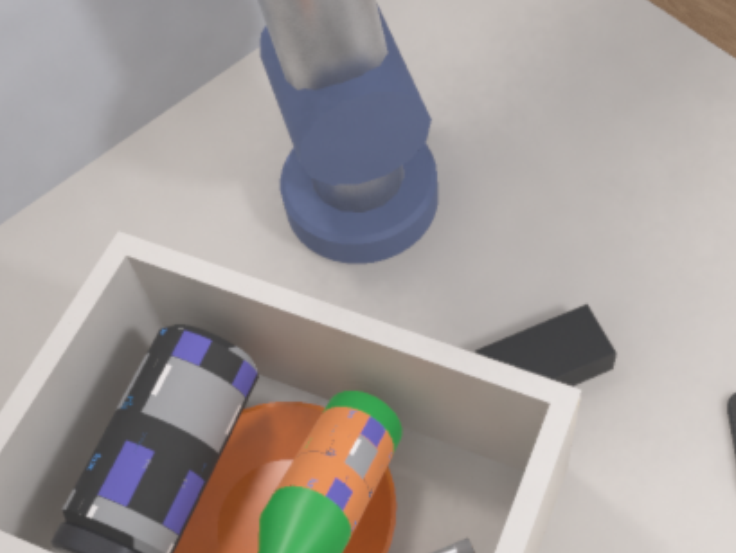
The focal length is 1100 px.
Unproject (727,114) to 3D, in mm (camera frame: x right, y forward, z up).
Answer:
(282, 844, 127)

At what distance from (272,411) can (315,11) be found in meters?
0.263

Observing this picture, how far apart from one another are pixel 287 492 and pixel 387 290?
0.214 m

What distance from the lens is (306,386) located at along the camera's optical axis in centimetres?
74.4

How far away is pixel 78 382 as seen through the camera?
0.678 meters

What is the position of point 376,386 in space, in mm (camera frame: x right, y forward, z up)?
(6, 692, -69)

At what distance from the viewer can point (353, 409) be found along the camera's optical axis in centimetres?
66.1

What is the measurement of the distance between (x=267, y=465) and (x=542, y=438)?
8.19 inches

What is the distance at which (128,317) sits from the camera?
0.711 m

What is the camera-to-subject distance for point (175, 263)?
67.5 centimetres

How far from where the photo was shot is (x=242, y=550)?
27.48 inches

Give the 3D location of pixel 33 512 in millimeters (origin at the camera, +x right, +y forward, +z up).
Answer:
(-200, 678, -141)

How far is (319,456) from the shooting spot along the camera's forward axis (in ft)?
2.078

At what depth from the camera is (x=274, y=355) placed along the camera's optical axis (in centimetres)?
72.1

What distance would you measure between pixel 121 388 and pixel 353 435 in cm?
17.6

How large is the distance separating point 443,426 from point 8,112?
375 millimetres

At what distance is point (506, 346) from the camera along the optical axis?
28.76 inches
